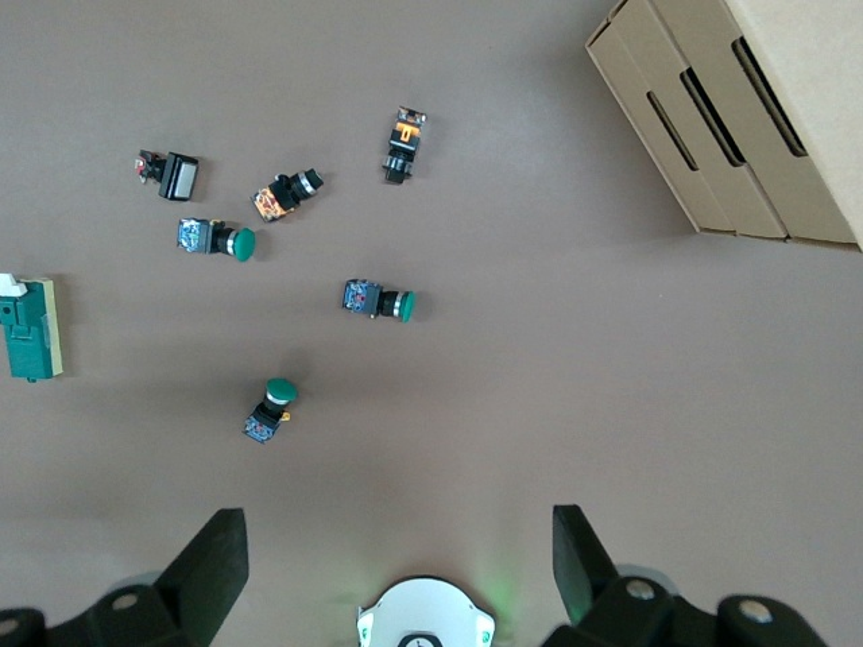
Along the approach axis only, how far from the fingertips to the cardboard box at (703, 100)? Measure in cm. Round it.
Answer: 27 centimeters.
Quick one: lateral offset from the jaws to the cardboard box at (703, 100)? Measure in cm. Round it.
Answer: 23 centimeters right.
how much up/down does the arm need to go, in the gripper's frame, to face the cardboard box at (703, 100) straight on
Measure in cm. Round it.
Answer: 21 centimeters up.
